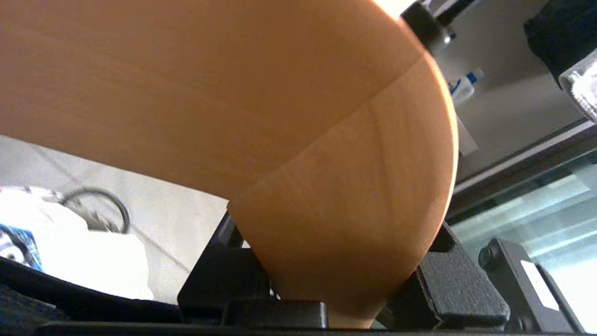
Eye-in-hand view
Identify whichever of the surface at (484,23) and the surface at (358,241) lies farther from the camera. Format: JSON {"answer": "surface at (484,23)"}
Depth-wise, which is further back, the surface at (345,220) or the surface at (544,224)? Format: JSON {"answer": "surface at (544,224)"}
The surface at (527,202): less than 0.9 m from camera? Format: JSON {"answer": false}
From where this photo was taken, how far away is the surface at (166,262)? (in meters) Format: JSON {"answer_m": 1.061}
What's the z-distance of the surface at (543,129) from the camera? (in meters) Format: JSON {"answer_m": 1.204}
